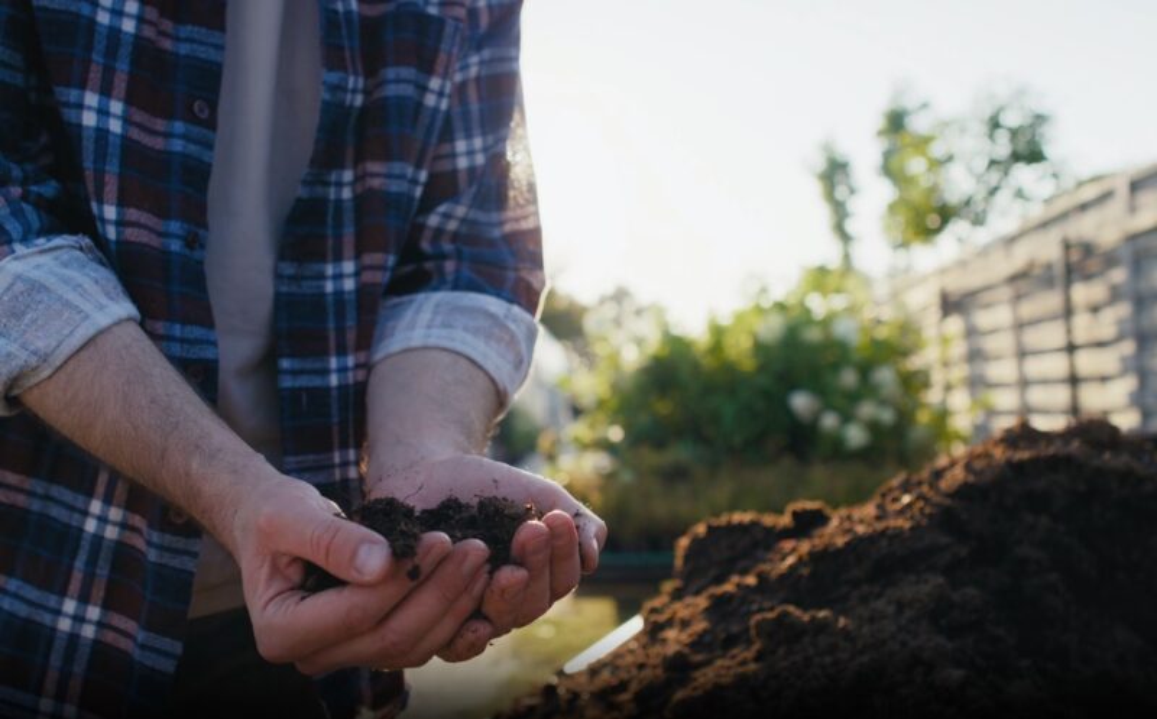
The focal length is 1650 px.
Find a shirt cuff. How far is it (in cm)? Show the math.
Pixel: (462, 333)
Edge pixels: (379, 314), (532, 349)
Apparent size = √((532 - 379)² + (349 - 314)²) = 157 px
Actual size ≈ 9.5 cm
Depth = focal length · actual size / apparent size = 1650 · 9.5 / 157 = 99.8 cm
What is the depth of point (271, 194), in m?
1.001
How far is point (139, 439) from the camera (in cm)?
80.5
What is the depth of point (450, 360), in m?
0.971
